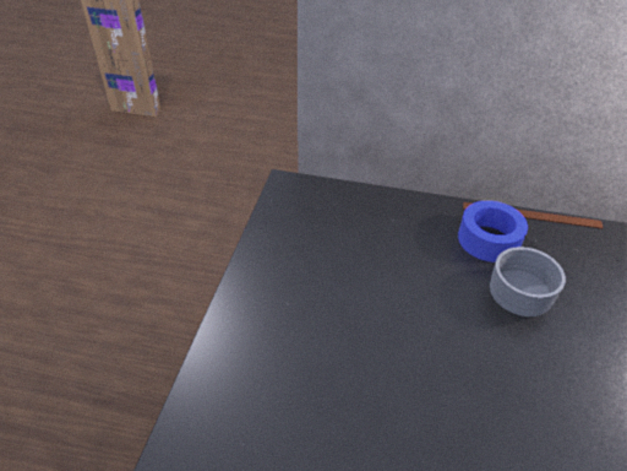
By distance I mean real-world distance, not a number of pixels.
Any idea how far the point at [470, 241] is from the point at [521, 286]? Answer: 116 millimeters
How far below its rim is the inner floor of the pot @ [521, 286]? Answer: 51 millimeters
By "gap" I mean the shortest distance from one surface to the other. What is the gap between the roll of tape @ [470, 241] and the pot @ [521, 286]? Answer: 17 millimeters
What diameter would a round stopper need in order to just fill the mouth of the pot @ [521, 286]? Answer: 101 millimeters
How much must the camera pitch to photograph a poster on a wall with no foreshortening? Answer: 44 deg
